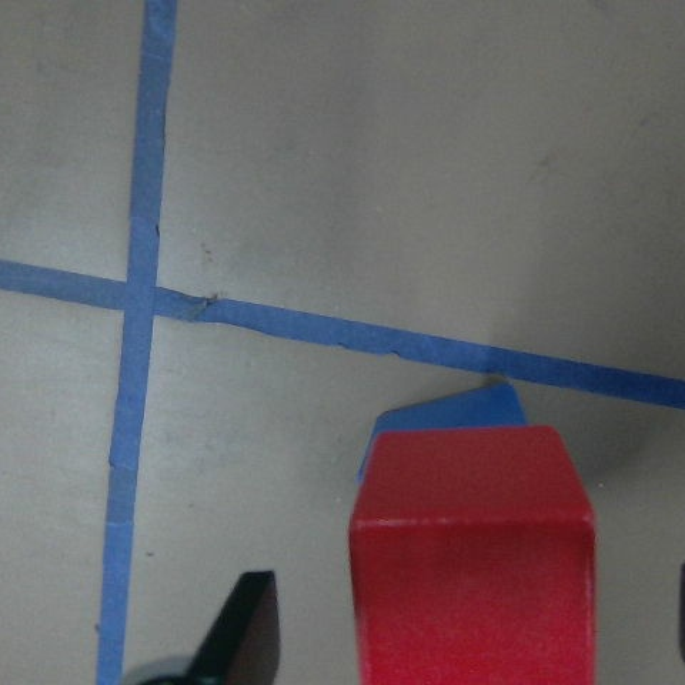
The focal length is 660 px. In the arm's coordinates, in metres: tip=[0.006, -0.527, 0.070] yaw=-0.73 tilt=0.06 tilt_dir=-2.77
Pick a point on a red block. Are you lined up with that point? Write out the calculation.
Red block: pixel (471, 527)
Where the gripper would land: (474, 581)
Error right in the image ≈ -0.001 m
Error up in the image ≈ 0.027 m
Image right, in the arm's axes = (cos(yaw), sin(yaw)) = (cos(-0.73), sin(-0.73)) = (0.745, -0.667)
Image up, in the arm's axes = (-sin(yaw), cos(yaw)) = (0.667, 0.745)
Move = error right · image right + error up · image up = -0.001 · (0.745, -0.667) + 0.027 · (0.667, 0.745) = (0.017, 0.021) m
Goal = tip + move = (0.006, -0.527) + (0.017, 0.021) = (0.023, -0.506) m
Length of the move = √(0.017² + 0.021²) = 0.027 m
Lined up (within 0.02 m)? 0.027 ≥ 0.02, so no
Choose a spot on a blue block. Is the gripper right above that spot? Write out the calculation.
Blue block: pixel (494, 406)
Where the gripper would land: (474, 581)
Error right in the image ≈ 0.009 m
Error up in the image ≈ 0.030 m
Image right, in the arm's axes = (cos(yaw), sin(yaw)) = (cos(-0.73), sin(-0.73)) = (0.745, -0.667)
Image up, in the arm's axes = (-sin(yaw), cos(yaw)) = (0.667, 0.745)
Move = error right · image right + error up · image up = 0.009 · (0.745, -0.667) + 0.030 · (0.667, 0.745) = (0.027, 0.016) m
Goal = tip + move = (0.006, -0.527) + (0.027, 0.016) = (0.033, -0.511) m
Length of the move = √(0.027² + 0.016²) = 0.031 m
Lined up (within 0.02 m)? 0.031 ≥ 0.02, so no
